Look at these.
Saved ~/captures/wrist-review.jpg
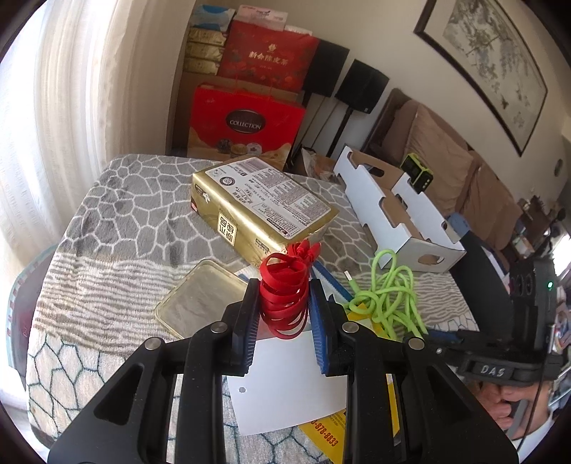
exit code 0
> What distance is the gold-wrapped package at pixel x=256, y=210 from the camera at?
~19.6 centimeters.
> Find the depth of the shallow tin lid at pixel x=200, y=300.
~17.1 centimeters.
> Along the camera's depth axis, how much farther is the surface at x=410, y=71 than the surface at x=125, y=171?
~57.5 centimeters.
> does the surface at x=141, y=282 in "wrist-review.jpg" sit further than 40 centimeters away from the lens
No.
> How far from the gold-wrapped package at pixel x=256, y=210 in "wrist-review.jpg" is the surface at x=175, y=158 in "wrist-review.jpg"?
~20.3 centimeters.
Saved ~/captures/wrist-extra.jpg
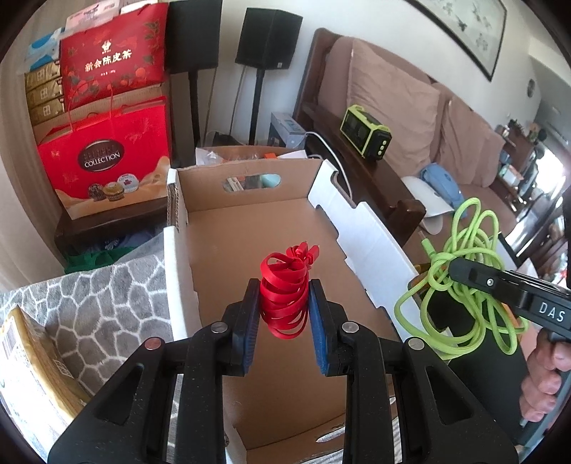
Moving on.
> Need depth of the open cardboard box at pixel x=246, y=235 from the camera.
~23.2 centimeters.
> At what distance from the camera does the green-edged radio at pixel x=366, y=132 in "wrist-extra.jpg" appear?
~44.0 centimeters.
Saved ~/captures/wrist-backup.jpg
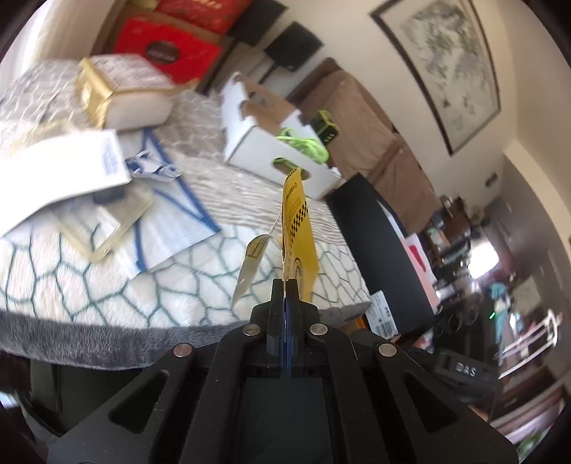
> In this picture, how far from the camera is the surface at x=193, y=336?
~12.5 centimeters.
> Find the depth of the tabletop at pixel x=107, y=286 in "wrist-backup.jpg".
~10.3 centimeters.
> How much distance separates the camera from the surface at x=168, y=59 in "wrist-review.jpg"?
~32.5 centimeters.
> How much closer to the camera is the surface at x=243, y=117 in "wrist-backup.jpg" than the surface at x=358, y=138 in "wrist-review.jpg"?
85.7 centimeters.
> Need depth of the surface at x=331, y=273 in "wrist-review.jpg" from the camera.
~23.9 centimeters.
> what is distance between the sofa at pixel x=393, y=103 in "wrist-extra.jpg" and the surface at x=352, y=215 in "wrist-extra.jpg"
~70.3 centimeters.
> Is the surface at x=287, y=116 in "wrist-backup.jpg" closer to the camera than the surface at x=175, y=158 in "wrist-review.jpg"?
No.
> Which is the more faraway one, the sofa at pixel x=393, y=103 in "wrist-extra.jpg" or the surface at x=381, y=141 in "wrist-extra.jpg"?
The sofa at pixel x=393, y=103 in "wrist-extra.jpg".
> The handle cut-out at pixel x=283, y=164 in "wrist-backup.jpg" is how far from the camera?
~29.2 centimeters.
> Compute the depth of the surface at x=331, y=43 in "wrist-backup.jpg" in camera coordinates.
~85.5 centimeters.
